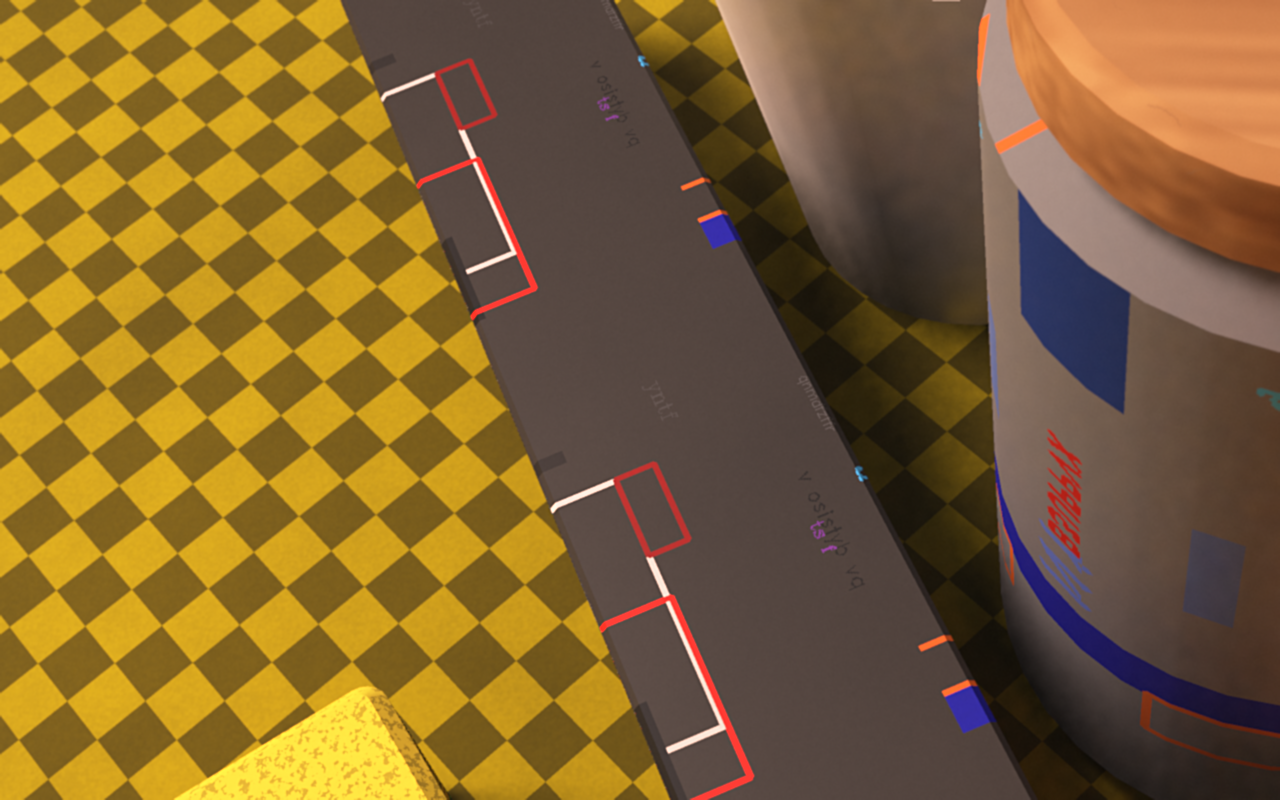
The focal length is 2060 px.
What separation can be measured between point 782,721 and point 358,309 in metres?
0.132

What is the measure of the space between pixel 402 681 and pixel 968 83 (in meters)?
0.118

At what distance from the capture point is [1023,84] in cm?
18.5

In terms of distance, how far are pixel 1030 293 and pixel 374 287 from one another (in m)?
0.163

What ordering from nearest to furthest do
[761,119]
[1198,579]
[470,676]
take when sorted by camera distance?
[1198,579] → [470,676] → [761,119]

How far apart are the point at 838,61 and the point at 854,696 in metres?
0.080

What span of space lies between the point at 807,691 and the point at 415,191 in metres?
0.145

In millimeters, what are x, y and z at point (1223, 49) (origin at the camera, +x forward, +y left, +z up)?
(167, -47, 28)

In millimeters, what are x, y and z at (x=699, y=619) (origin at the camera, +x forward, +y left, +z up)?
(241, -7, -26)

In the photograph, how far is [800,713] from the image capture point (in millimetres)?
232

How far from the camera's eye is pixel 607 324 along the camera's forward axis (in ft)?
0.874

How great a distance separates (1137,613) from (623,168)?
9.6 centimetres

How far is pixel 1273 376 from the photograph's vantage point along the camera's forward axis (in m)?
0.177

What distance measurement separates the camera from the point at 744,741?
0.760 ft

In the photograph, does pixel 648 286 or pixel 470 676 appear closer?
pixel 648 286

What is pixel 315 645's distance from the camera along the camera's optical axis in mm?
304

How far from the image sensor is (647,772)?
0.932ft

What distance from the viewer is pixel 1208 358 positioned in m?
0.179

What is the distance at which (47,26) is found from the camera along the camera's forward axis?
38.6 cm

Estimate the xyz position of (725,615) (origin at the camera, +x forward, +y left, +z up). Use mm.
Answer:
(241, -10, -25)

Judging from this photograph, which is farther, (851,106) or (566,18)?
(566,18)

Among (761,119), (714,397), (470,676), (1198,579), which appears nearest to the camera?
(1198,579)
